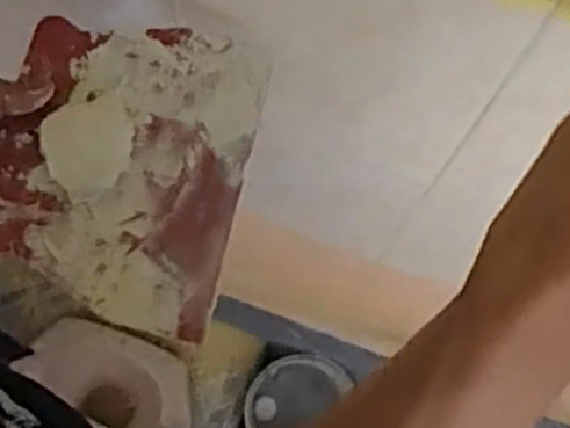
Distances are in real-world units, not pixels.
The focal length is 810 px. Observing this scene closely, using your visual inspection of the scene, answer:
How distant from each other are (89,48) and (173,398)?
1273 mm

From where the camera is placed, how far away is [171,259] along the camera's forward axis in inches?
16.98

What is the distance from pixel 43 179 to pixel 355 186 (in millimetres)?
306

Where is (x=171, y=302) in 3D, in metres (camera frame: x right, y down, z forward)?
(-0.060, 0.047, 0.427)

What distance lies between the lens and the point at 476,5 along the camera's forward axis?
1.276 feet

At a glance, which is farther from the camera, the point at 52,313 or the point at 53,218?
the point at 52,313

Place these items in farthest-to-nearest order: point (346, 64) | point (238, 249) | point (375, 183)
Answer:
point (238, 249)
point (375, 183)
point (346, 64)

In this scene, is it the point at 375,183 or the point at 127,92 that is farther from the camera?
the point at 375,183

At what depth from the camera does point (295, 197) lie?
0.755 metres

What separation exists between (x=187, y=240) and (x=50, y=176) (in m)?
0.080

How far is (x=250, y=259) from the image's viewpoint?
1.105 metres

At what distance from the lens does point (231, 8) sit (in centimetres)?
47.3

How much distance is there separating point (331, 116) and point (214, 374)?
1.167m

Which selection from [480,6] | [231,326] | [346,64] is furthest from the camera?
[231,326]

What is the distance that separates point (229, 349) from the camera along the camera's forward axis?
5.394 ft

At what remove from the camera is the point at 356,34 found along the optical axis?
44.7 centimetres

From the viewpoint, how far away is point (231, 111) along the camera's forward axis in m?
0.459

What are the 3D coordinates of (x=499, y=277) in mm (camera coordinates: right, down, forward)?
(65, 19, 248)

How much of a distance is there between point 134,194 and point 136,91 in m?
0.061

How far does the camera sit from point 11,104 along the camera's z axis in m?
0.418

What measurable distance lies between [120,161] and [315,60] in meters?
0.141

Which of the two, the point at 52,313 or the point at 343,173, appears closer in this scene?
the point at 343,173

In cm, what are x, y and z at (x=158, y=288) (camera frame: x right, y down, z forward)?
(-6.7, 3.9, 42.7)
